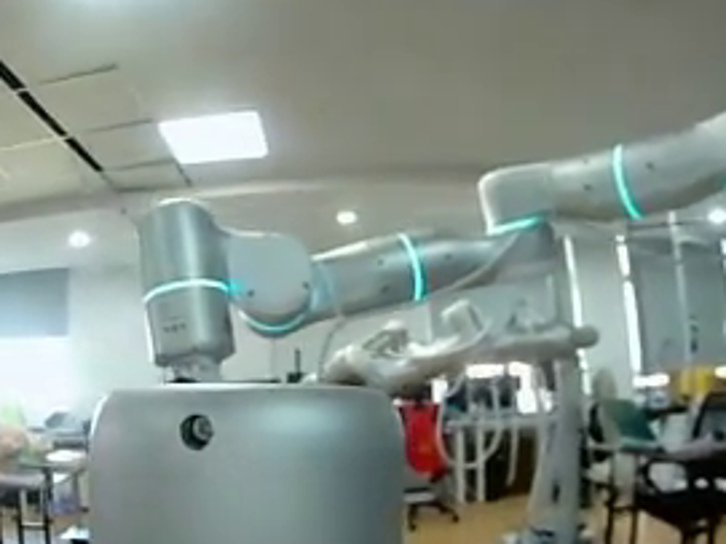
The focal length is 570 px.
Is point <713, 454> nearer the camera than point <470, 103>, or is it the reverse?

Point <713, 454>, it seems.

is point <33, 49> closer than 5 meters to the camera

yes

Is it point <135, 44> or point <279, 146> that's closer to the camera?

Looks like point <135, 44>.

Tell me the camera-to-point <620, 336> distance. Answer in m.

About 4.77 meters from the camera.

